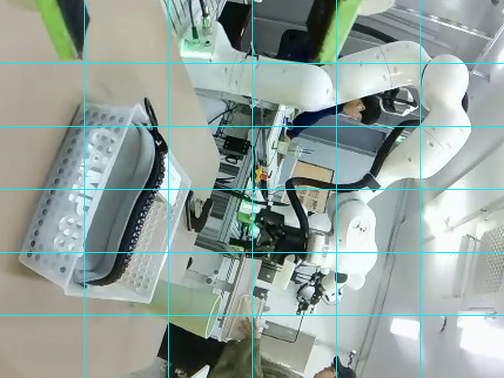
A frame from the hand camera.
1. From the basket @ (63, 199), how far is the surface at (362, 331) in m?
4.84
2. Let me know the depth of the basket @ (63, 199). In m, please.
0.41
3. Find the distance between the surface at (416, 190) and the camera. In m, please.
4.57
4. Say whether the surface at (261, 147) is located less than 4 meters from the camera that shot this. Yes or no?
yes
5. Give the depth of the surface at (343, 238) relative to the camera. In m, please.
0.95
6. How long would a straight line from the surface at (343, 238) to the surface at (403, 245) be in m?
3.93
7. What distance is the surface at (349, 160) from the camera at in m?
4.38
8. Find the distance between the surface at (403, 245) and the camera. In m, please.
4.55
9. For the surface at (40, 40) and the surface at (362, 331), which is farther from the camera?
surface at (362, 331)
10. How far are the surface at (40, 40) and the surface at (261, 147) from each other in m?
2.06
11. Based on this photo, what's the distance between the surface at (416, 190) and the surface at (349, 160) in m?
0.92
